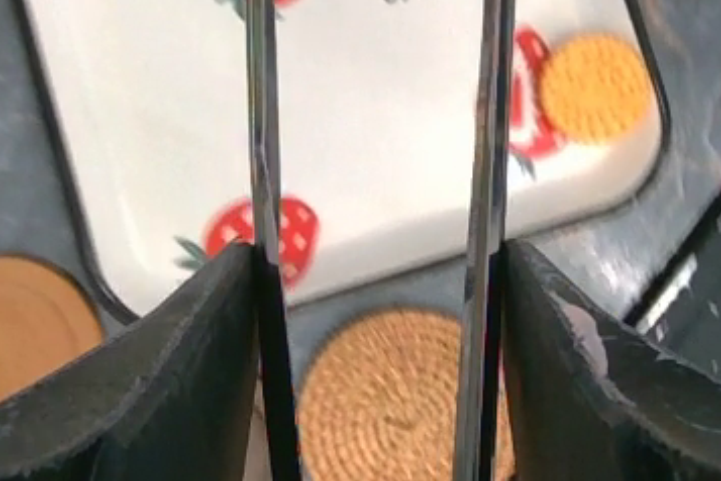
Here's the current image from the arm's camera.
Operator: If the orange cookie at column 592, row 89 is the target, which direction of camera turn would correct the aim, right or left?
Robot: Right
Operator: Scanning the photo from its left edge to its right, does the centre come before or after the orange cookie?
Robot: Before
